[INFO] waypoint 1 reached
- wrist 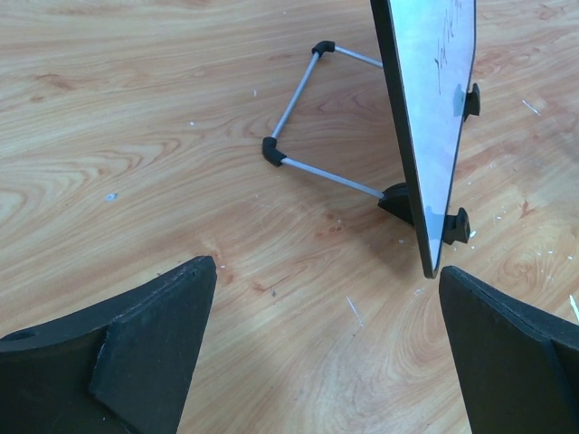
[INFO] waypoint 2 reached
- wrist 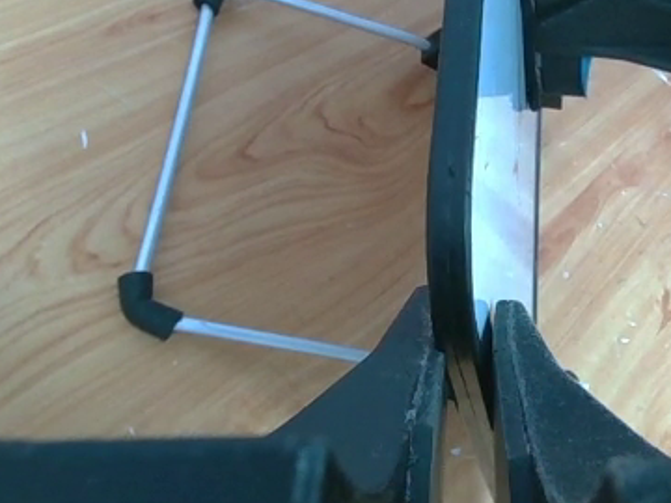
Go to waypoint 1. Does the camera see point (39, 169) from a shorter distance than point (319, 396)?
no
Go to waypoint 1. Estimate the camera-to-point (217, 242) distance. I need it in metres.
approx. 0.261 m
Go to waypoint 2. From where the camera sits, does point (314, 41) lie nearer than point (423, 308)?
no
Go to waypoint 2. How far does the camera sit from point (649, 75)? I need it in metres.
approx. 0.444 m
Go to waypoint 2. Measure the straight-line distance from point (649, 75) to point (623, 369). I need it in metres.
approx. 0.193 m
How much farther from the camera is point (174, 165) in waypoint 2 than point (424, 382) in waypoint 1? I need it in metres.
0.064 m
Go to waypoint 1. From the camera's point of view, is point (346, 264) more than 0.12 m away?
yes
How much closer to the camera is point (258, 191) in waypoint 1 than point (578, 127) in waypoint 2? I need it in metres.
0.112 m
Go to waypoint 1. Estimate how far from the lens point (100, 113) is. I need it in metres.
approx. 0.293 m
